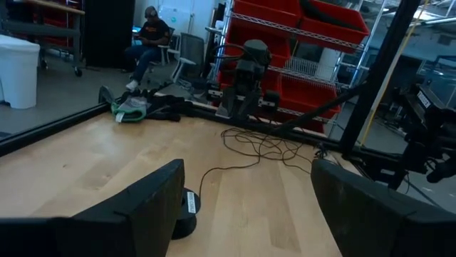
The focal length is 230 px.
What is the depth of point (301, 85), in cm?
188.0
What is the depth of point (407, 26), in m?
0.621
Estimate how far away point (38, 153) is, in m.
0.389
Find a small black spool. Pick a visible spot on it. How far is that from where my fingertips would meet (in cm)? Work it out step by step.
Where the fingertips would meet: at (250, 170), depth ≈ 11.0 cm
Small black spool: at (186, 222), depth ≈ 28.8 cm
Ahead = object depth - fingertip depth = 28.8 - 11.0 = 17.8 cm
Right of the fingertips ≈ -6.4 cm
Down from the fingertips ≈ 9.6 cm
Total distance = √(ahead² + right² + down²) = √(17.8² + (-6.4)² + 9.6²) = 21.2 cm
